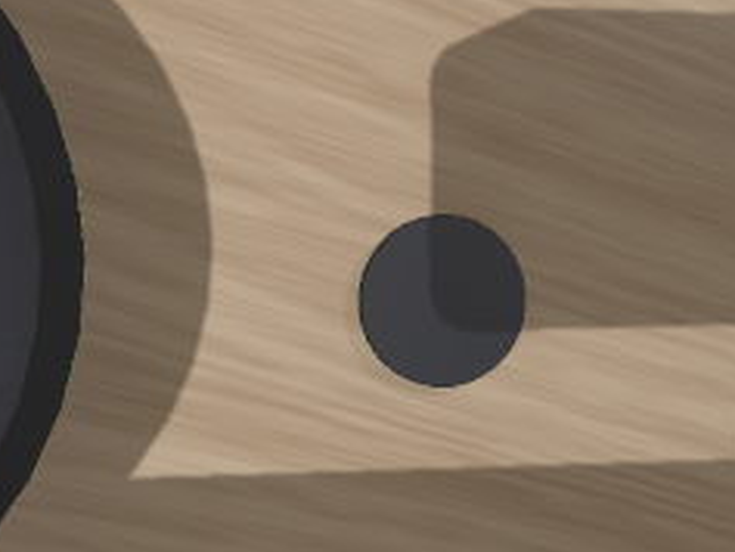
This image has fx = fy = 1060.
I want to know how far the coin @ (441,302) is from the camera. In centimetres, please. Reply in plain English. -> Its depth is about 14 cm.
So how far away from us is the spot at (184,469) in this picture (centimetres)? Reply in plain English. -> 13 cm or so.
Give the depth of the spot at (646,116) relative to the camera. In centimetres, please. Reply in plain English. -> 15 cm or so.
